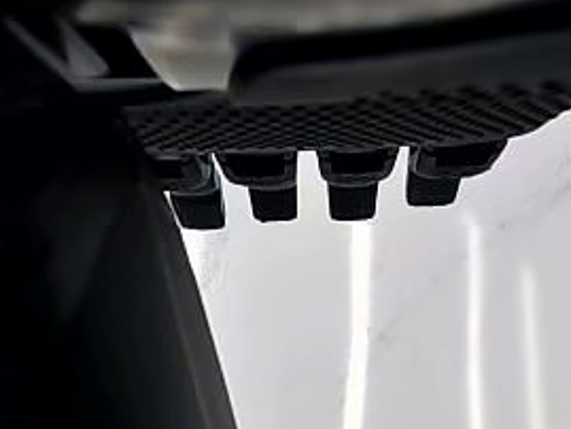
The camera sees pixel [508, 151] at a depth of 76.5 centimetres.
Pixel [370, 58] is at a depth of 6.7 centimetres.
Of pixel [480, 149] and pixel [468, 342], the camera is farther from pixel [468, 342].
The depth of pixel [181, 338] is 5.6 centimetres.
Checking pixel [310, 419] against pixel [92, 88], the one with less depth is pixel [92, 88].
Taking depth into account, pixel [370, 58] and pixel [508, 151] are 74.3 centimetres apart.
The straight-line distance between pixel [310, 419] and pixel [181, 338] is 77.6 centimetres.
